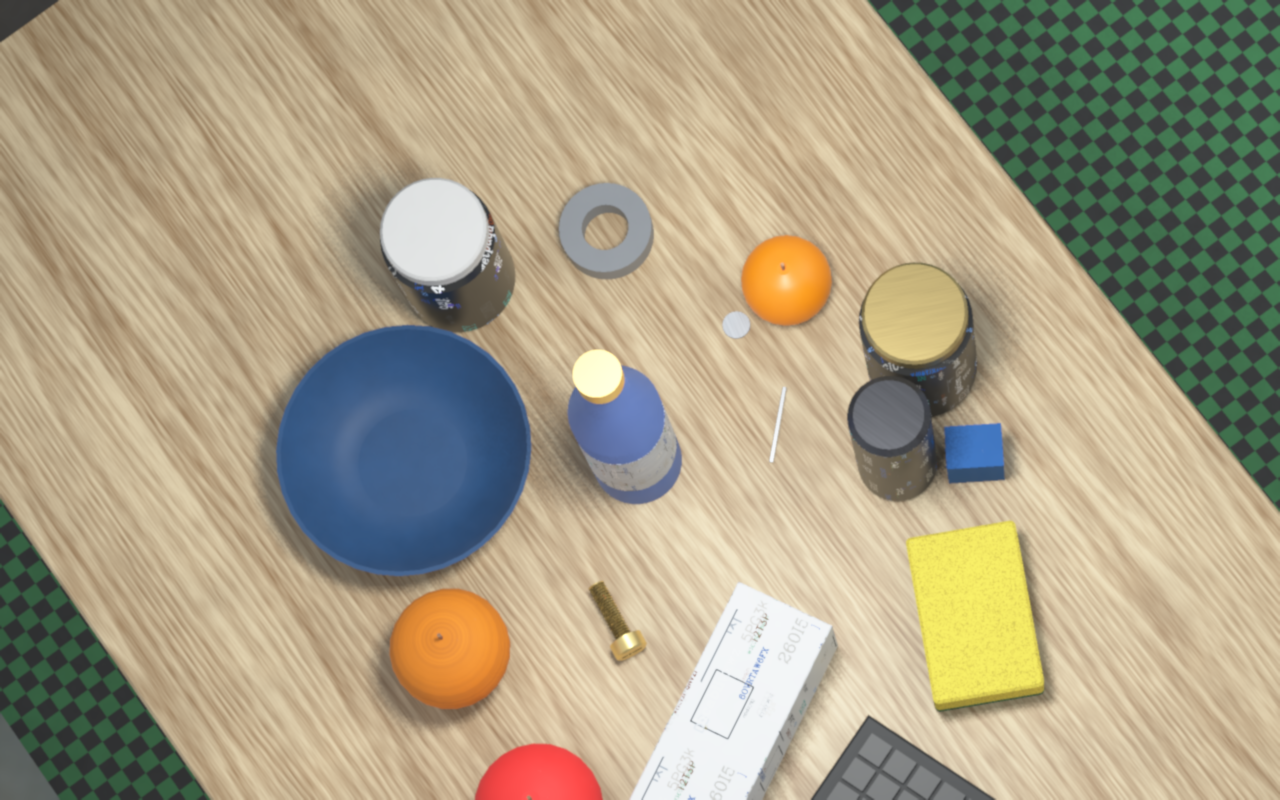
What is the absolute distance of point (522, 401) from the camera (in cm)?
261.6

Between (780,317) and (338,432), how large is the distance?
1.014 ft

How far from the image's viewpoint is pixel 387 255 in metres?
2.567

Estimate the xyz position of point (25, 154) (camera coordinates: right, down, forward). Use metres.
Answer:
(-0.427, -0.171, 2.742)

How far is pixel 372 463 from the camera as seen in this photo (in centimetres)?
265.6

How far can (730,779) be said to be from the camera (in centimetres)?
251.2

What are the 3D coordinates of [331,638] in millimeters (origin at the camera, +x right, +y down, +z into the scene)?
(-206, 159, 2633)

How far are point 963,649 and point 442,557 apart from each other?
349mm

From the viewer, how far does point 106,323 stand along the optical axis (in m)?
2.705

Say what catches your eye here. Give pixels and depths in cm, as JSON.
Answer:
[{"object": "bowl", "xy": [403, 450], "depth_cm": 265.6}]

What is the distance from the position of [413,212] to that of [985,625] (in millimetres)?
458

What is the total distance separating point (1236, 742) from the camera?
2.552m

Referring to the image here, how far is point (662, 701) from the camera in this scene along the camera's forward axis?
259.9 cm

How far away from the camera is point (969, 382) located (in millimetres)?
2602

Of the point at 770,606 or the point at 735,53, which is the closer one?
the point at 770,606

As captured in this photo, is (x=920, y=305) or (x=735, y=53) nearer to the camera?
(x=920, y=305)

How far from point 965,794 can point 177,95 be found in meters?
0.733
